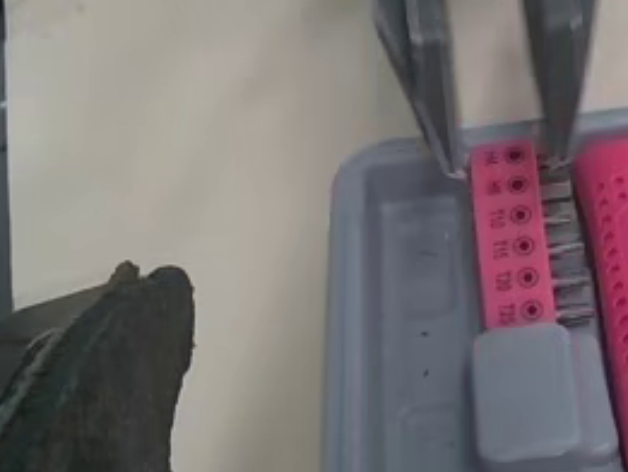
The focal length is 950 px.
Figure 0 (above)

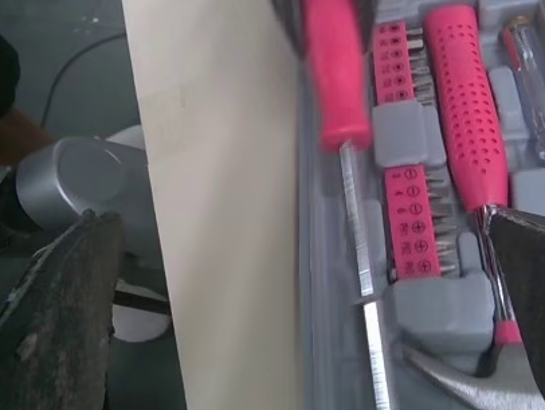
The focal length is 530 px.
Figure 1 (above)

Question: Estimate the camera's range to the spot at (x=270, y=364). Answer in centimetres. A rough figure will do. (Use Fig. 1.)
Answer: 22 cm

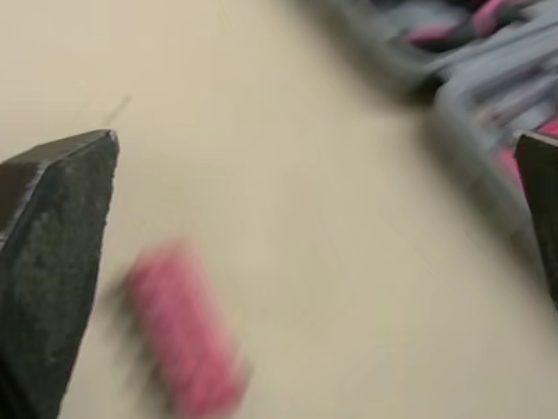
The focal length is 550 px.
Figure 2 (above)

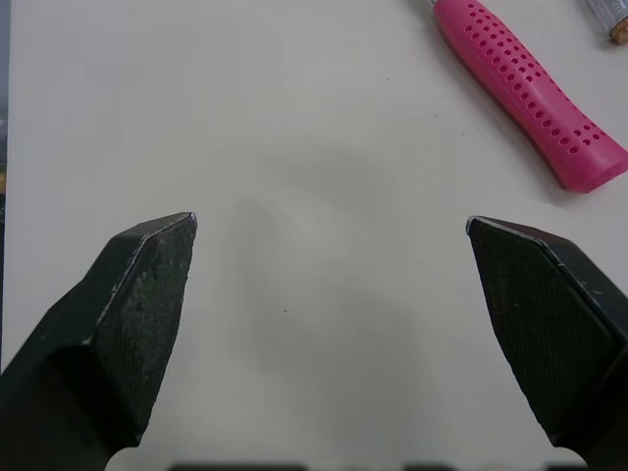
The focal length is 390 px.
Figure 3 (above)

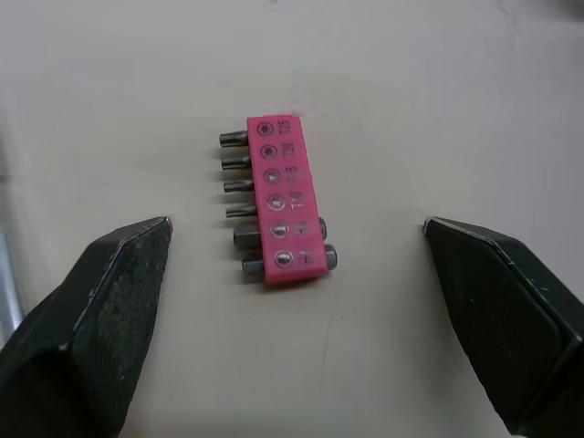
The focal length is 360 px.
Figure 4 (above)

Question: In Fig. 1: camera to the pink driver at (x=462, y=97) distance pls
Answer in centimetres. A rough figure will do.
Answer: 22 cm

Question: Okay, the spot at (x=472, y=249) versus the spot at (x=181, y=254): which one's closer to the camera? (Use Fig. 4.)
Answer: The spot at (x=472, y=249)

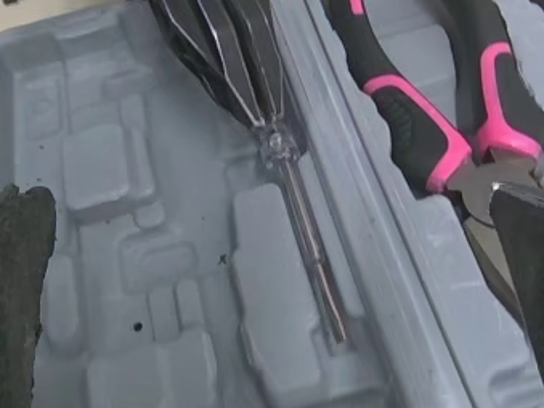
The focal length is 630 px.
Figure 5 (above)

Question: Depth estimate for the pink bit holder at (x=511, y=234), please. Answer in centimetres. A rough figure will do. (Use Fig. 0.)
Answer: 23 cm

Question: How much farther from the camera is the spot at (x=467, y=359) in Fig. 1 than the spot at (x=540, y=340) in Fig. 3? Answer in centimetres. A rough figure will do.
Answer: 13 cm

